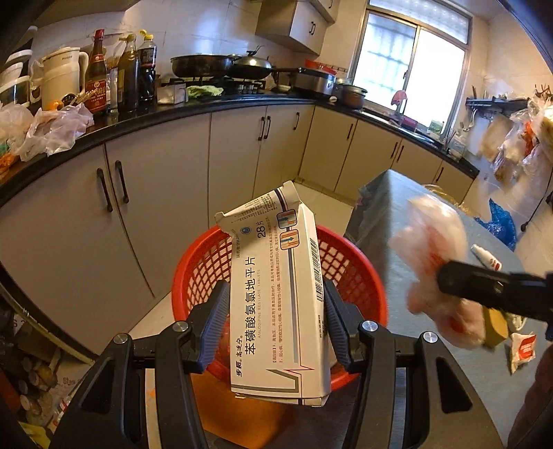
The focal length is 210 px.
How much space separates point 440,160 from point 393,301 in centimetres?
162.2

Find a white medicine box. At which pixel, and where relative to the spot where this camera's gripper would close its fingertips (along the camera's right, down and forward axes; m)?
(277, 276), offset (0.001, -0.010, -0.021)

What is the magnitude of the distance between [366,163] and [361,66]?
1.18 m

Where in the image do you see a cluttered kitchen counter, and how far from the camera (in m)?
(194, 111), 0.552 m

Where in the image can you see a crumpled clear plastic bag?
(432, 228)

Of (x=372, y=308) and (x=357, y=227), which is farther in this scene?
(x=357, y=227)

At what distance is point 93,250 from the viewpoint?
0.43 m

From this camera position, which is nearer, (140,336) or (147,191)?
(147,191)

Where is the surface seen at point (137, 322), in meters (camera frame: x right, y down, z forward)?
(-0.588, 0.397, 0.705)

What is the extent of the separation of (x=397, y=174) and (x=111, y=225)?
0.83 meters

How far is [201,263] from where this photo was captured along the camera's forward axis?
214 millimetres

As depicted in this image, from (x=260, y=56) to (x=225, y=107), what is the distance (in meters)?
1.21

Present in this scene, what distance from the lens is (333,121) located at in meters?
1.47

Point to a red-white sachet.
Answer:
(522, 349)

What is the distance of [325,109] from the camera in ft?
4.74

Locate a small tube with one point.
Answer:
[486,257]

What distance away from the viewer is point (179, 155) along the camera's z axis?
1.981 feet

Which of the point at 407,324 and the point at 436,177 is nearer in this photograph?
the point at 407,324

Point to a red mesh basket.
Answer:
[356,266]

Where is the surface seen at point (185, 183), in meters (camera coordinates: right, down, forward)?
(-0.317, -0.161, 0.692)

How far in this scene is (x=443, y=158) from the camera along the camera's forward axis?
1167 mm

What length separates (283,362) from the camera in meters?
0.08

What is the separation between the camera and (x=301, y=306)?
0.313ft
